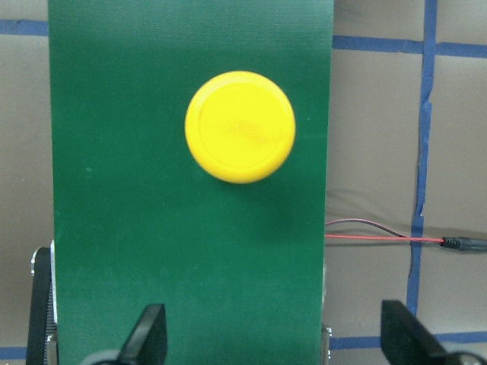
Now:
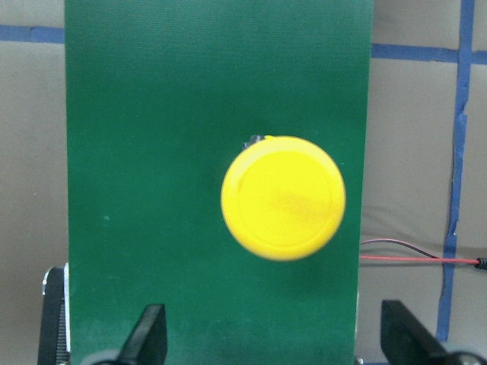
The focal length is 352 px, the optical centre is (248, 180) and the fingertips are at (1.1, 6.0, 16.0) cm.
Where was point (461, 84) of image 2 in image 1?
[426, 74]
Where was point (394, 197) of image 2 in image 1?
[362, 180]
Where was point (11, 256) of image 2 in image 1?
[0, 238]
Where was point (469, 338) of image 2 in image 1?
[437, 313]
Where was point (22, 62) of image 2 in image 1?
[10, 54]
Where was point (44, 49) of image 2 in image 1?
[31, 42]
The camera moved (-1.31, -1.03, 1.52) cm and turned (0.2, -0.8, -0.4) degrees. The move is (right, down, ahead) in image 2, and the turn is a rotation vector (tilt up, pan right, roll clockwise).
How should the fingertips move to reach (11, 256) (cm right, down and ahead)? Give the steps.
In image 1: (0, 238)
Lens distortion: small
Corrected for the turn = (0, 238) rotated by (-0.2, 0.8, 0.4) degrees = (7, 237)
Shift in y = 237 - 256 = -19 px
Pixels from centre = 237 - 180 = 57 px
Depth = (focal length * move down - pixels from centre * move ahead) / shift = (352 * (-1.03) - 57 * 1.52) / (-19) = (-362.56 - 86.64) / (-19) = -449.2 / (-19) = 23.6 cm
Right of the camera = (x - centre x) * depth / focal length = (11 - 248) * 23.6 / 352 = -15.9 cm
Down from the camera = (y - centre y) * depth / focal length = (256 - 180) * 23.6 / 352 = 5.1 cm
Offset = (right, down, depth) - fingertips = (-15.9, 5.1, 23.6) - (1.1, 6.0, 16.0) = (-17.0, -0.9, 7.6) cm
Would closing now pinch that exact spot? no
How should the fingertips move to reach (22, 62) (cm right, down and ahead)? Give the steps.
In image 1: (10, 54)
Lens distortion: small
Corrected for the turn = (10, 54) rotated by (-0.2, 0.8, 0.4) degrees = (18, 55)
Shift in y = 55 - 62 = -7 px, too small to triangulate
Depth by eye ≈ 23.2 cm
Right of the camera = (x - centre x) * depth / focal length = (22 - 248) * 23.2 / 352 = -14.9 cm
Down from the camera = (y - centre y) * depth / focal length = (62 - 180) * 23.2 / 352 = -7.8 cm
Offset = (right, down, depth) - fingertips = (-14.9, -7.8, 23.2) - (1.1, 6.0, 16.0) = (-16.0, -13.8, 7.2) cm
Would closing now pinch that exact spot? no
